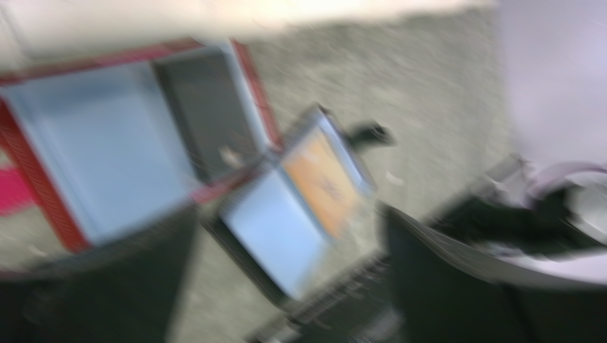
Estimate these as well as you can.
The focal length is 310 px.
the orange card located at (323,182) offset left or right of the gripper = Right: 0.024 m.
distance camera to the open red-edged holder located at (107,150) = 0.178 m.
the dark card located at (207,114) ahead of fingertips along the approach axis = 0.087 m.
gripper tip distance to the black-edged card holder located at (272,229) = 0.102 m.
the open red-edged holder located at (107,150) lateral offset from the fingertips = Left: 0.107 m.
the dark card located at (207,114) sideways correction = Left: 0.061 m.
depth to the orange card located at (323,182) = 0.278 m.
